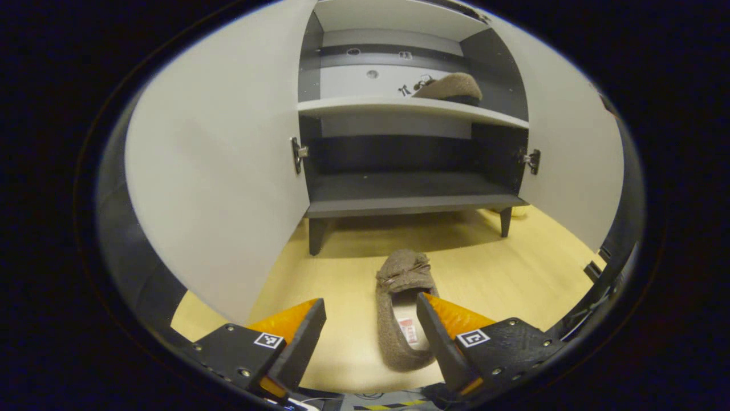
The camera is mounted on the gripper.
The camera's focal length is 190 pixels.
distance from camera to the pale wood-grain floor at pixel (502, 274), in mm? approx. 276mm
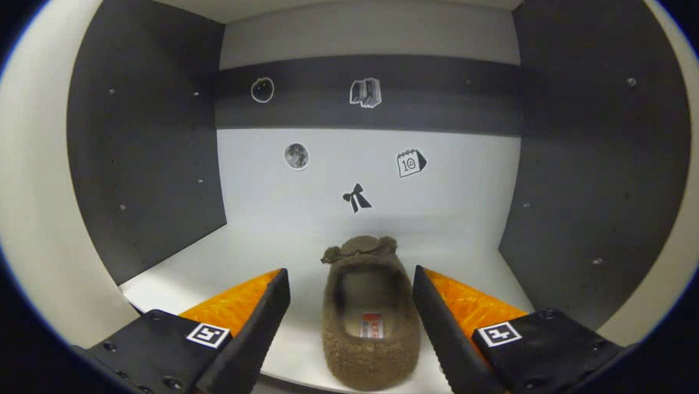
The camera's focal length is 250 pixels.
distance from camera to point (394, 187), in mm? approx. 353mm
